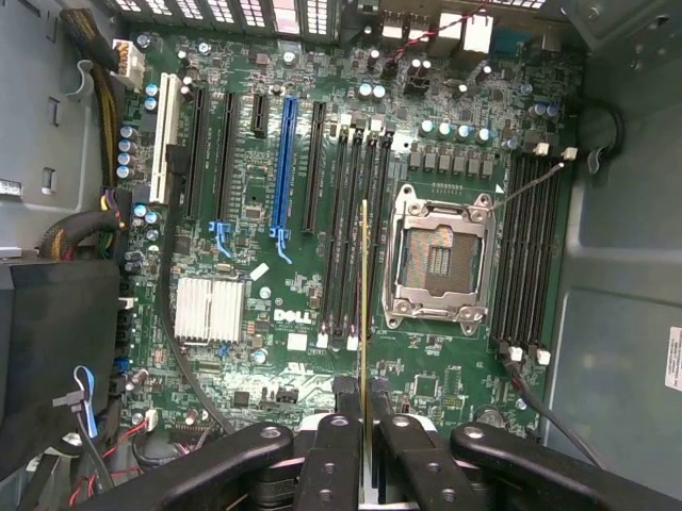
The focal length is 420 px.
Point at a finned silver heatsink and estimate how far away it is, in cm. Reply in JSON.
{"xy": [209, 306], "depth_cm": 29.2}
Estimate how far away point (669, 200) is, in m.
0.22
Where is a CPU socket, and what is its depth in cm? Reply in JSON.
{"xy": [441, 242], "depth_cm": 30.0}
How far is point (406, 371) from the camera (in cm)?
30.7
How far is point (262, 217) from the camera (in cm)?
29.7
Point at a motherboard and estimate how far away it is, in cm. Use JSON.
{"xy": [299, 133], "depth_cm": 29.5}
